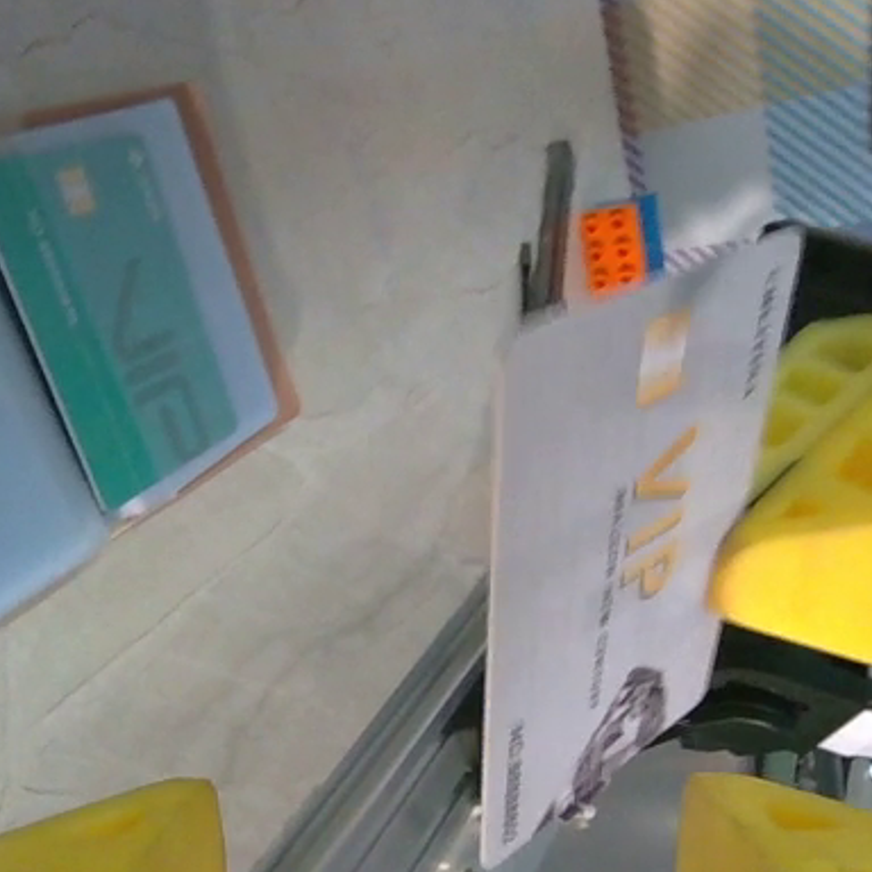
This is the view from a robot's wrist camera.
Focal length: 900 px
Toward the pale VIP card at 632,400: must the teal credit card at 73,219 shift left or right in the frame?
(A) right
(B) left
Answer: A
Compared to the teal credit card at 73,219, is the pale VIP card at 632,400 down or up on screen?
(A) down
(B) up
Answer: A
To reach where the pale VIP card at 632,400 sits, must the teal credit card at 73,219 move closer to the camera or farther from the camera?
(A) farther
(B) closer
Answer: B
